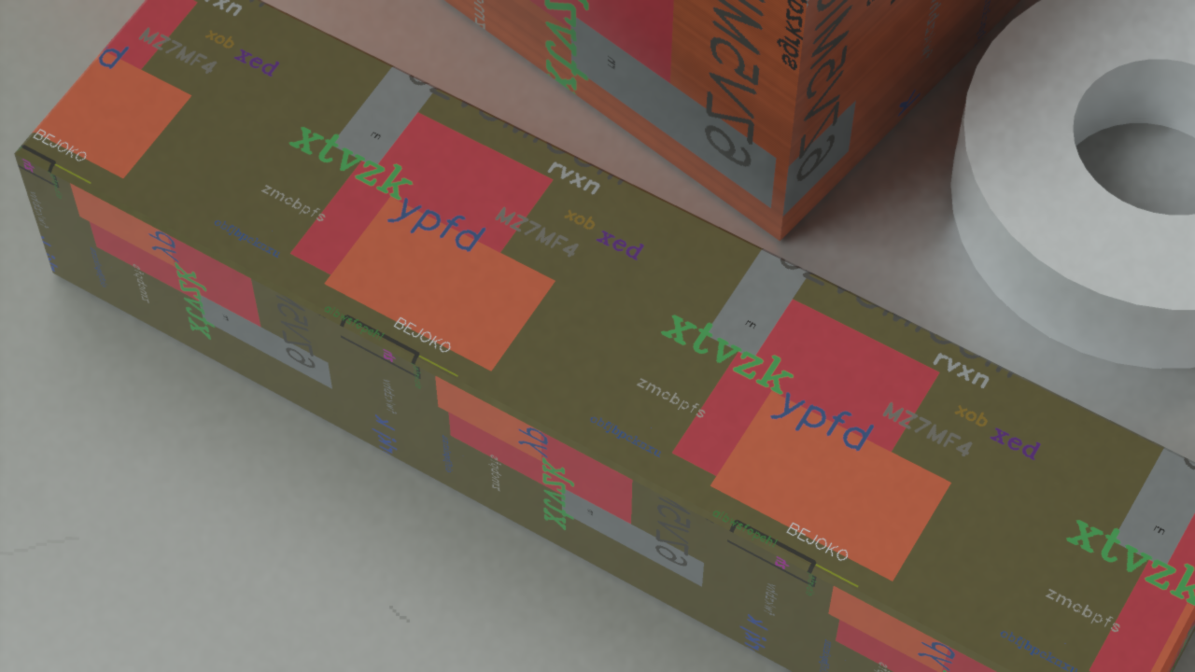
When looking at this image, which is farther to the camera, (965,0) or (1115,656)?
(965,0)

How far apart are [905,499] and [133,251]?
0.430ft

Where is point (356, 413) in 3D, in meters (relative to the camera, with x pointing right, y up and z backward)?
(-0.039, -0.012, -0.436)

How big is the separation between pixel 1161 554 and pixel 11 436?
187 mm

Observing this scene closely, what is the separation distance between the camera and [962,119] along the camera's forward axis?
464 millimetres

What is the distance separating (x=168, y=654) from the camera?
0.42 metres

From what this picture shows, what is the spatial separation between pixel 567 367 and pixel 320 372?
0.05 metres

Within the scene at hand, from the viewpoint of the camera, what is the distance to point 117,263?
1.449 feet

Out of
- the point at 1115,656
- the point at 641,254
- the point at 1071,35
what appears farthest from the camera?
the point at 1071,35

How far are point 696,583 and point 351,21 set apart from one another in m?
0.13

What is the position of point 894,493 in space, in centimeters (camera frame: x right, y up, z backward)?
(4.4, -2.3, -39.8)

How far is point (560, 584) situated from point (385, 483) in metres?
0.03

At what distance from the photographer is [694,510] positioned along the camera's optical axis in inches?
15.62

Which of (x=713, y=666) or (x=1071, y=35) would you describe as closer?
(x=713, y=666)

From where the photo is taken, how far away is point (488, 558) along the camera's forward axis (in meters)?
0.43

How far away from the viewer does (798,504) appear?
0.40 metres

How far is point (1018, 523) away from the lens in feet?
1.30

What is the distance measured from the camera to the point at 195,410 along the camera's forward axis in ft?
1.47

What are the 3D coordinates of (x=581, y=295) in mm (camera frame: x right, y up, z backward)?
(-3, 6, -415)

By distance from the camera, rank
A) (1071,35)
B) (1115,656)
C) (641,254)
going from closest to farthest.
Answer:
(1115,656)
(641,254)
(1071,35)

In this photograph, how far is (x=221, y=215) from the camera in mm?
422

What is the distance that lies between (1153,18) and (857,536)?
12.5cm
